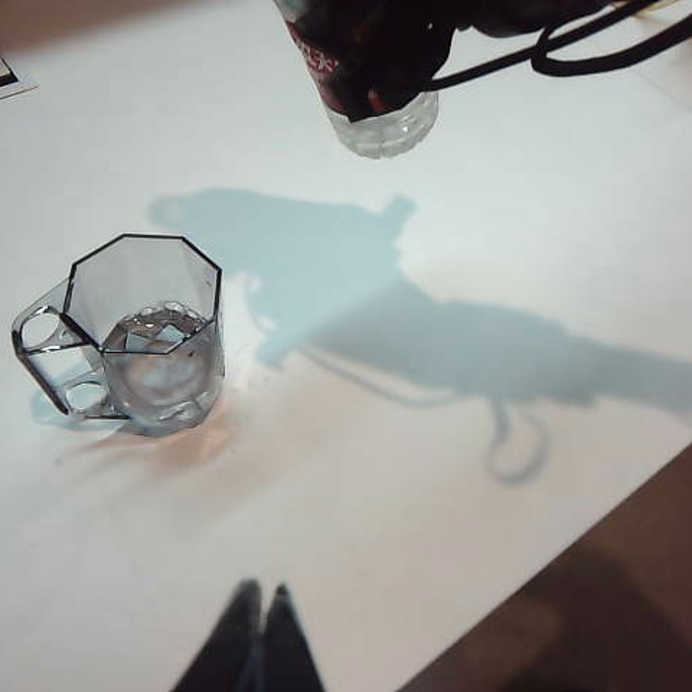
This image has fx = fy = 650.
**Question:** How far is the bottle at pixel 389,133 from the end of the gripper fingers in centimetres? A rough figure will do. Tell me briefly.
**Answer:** Roughly 31 centimetres.

